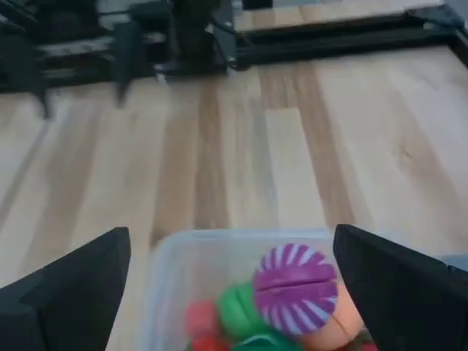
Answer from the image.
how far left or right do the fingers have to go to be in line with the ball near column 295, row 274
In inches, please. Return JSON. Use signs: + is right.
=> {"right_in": 1.7}
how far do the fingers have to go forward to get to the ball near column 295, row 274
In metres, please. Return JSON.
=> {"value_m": 0.064}
